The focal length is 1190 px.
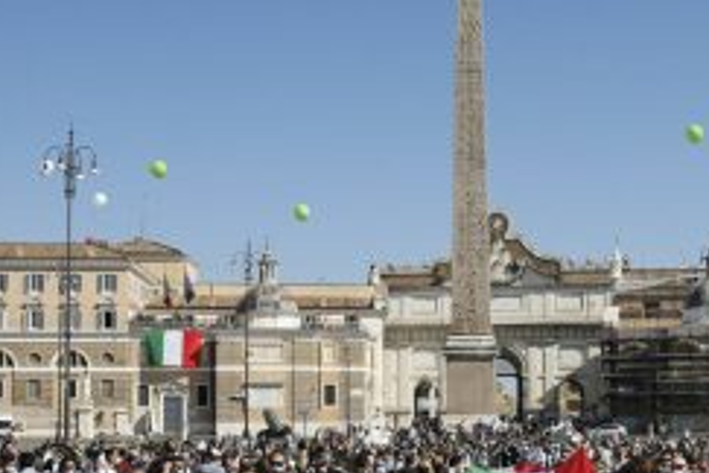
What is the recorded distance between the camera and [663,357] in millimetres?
69804

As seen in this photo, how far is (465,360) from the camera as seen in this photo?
201 feet

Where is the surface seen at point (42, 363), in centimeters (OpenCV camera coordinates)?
(-1944, 815, 7816)

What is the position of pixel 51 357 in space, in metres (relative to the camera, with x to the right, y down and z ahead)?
(-18.97, 7.81, 78.44)

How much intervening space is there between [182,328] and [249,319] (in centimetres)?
560

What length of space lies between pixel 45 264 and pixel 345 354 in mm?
19993

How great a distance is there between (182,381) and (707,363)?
3278 cm

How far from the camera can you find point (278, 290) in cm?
8076

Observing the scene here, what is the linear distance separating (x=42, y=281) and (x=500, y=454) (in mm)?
52867

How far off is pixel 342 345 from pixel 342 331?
3.69 ft

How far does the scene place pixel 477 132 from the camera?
5523 centimetres

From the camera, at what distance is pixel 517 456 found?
3027 cm

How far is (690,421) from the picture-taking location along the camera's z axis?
64483 millimetres

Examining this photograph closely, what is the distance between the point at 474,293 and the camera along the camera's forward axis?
5819cm

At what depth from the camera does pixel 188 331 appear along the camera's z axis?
7721 cm

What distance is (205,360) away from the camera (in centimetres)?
7650

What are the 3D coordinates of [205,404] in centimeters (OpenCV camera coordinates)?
(-924, 1061, 7619)

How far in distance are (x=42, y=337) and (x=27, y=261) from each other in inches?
197
